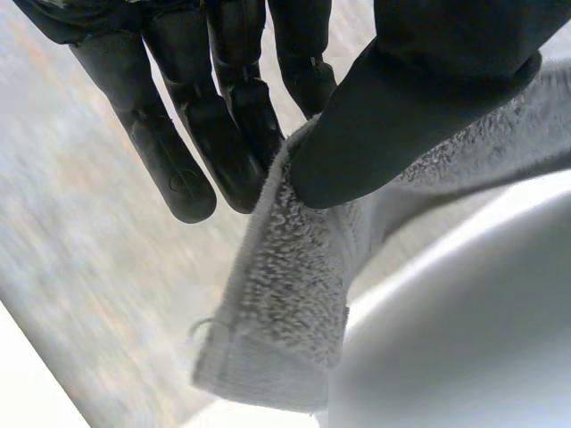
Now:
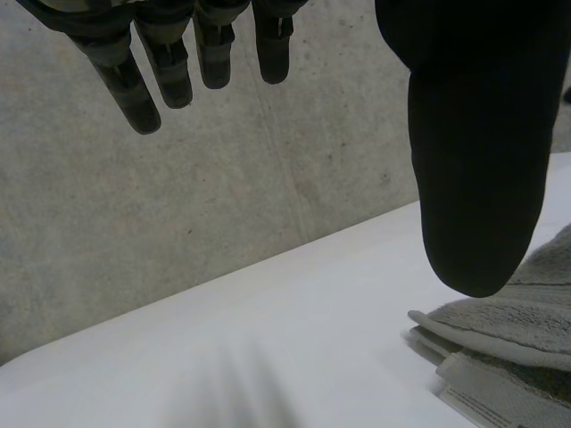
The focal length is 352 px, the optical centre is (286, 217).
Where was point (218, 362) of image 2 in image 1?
out of view
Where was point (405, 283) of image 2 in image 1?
out of view
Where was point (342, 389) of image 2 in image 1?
out of view
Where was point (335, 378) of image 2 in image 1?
out of view
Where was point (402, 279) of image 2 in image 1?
out of view
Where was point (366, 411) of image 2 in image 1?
out of view
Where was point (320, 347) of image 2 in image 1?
out of view
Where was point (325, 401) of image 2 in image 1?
out of view
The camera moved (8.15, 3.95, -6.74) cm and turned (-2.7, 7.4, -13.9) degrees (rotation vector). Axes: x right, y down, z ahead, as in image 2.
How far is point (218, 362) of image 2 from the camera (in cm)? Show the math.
In image 1: out of view, so can't triangulate
Estimated depth ≈ 35.4 cm
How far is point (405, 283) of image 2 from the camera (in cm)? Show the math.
In image 1: out of view, so can't triangulate
Estimated depth ≈ 40.0 cm
